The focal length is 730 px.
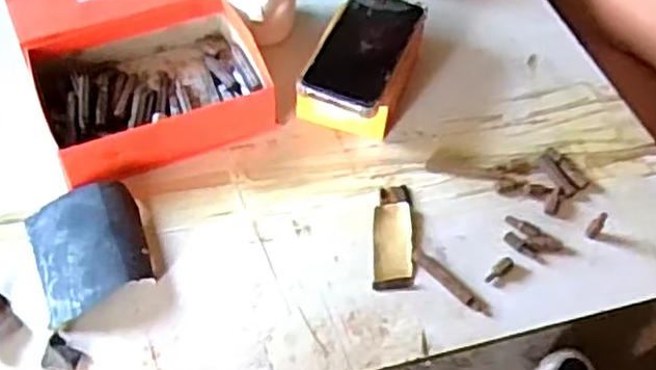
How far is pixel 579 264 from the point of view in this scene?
62.7 centimetres

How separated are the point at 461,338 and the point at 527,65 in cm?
32.1

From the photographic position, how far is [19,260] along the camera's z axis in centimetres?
58.0

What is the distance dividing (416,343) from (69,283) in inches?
11.08

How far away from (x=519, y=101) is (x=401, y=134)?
0.135 meters

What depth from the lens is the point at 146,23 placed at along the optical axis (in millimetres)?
730

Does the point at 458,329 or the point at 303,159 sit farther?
the point at 303,159

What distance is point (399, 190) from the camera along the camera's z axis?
0.659 metres

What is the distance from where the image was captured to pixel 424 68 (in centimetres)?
75.0

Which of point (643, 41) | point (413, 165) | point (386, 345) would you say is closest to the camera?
point (386, 345)

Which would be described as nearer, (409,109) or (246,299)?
(246,299)

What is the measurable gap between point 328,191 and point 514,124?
20.6 cm

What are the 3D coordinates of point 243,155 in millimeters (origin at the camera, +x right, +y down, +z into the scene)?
(-79, -27, 672)

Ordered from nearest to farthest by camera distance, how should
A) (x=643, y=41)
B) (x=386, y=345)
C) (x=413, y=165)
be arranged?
(x=386, y=345) < (x=413, y=165) < (x=643, y=41)

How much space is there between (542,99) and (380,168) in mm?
194

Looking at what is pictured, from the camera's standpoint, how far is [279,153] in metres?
0.679

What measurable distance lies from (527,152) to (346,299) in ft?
0.746

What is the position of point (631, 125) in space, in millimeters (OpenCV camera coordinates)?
(285, -55, 719)

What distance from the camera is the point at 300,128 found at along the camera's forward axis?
0.698m

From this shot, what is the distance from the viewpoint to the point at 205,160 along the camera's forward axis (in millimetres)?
662

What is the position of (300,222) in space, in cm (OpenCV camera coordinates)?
(-2.5, 3.3, 63.4)

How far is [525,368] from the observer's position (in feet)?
3.376

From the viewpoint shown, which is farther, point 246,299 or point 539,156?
point 539,156
